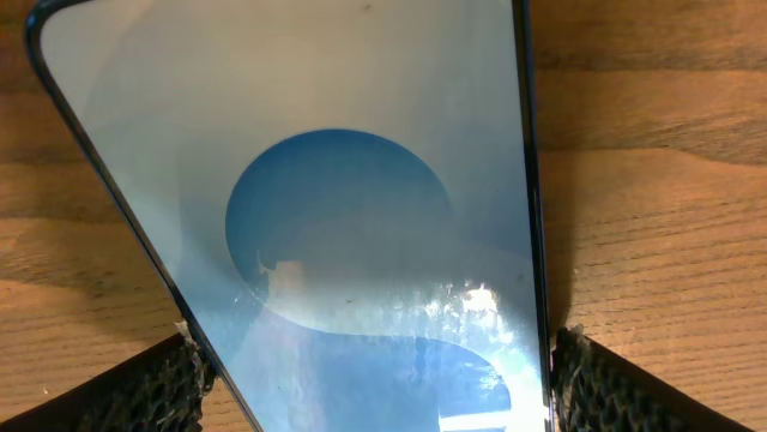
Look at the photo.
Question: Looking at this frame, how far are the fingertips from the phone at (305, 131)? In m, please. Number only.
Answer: 0.057

